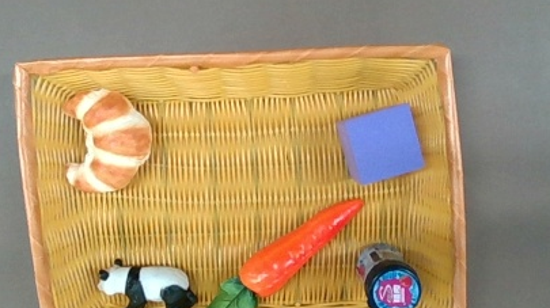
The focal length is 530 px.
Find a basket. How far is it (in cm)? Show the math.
Pixel: (245, 166)
Opposite edges: (27, 214), (462, 196)
Size in pixels = √((462 - 27)² + (214 - 196)²) = 435 px
Physical size ≈ 39.7 cm
Depth = focal length × physical size / size in pixels = 530 × 39.7 / 435 = 48.4 cm
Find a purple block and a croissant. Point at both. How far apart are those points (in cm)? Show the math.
Purple block: at (380, 143), depth ≈ 47.4 cm
Croissant: at (118, 132), depth ≈ 48.4 cm
Gap across the image ≈ 23.9 cm
Depth gap = 48.4 - 47.4 = 1.0 cm
Straight-line distance = √(gap across the image² + depth gap²) = √(23.9² + 1.0²) = 23.9 cm
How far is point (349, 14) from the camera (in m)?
0.53
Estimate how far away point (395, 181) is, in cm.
53.4
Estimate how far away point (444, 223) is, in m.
0.49
